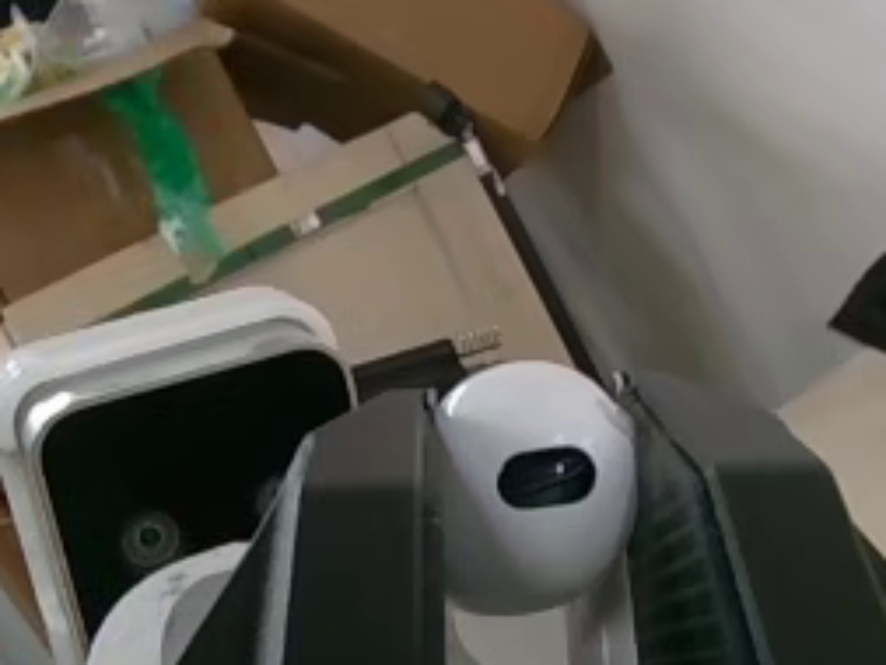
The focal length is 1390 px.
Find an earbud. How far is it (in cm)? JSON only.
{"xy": [534, 477], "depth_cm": 9.6}
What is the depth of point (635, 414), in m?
0.096
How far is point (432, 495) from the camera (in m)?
0.078
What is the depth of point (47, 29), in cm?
109.0
